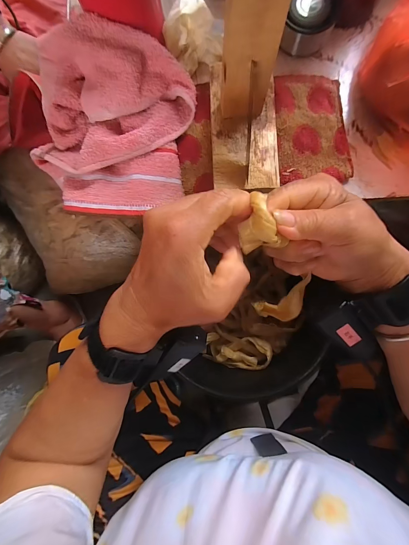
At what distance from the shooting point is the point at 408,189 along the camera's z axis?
298 millimetres

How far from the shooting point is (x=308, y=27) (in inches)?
11.26

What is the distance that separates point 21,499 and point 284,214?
28.7 cm

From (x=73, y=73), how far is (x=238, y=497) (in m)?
0.441

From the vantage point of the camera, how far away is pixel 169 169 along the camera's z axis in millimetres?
294

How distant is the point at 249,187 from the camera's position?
0.922ft

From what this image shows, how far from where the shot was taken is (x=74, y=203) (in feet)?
0.998

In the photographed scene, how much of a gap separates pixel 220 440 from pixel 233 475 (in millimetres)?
127

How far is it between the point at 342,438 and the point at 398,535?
0.166m

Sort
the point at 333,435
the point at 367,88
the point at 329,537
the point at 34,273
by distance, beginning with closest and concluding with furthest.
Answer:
1. the point at 329,537
2. the point at 367,88
3. the point at 333,435
4. the point at 34,273

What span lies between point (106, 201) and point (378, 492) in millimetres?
385

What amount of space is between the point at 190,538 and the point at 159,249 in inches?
8.12

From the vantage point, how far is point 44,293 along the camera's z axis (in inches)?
30.52

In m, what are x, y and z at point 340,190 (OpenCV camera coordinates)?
(0.100, -0.061, 0.194)

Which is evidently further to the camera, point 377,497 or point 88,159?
point 88,159

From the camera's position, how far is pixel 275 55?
0.722 feet

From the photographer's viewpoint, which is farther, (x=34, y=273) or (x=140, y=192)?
(x=34, y=273)

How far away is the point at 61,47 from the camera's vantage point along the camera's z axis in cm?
25.9

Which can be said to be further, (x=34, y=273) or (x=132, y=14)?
(x=34, y=273)

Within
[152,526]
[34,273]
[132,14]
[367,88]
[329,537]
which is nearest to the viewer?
[329,537]

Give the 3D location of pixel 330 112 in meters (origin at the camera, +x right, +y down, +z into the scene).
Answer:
(0.145, -0.184, 0.302)

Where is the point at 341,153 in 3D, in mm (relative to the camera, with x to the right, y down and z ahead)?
(154, -134, 296)

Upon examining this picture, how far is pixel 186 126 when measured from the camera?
29.6cm
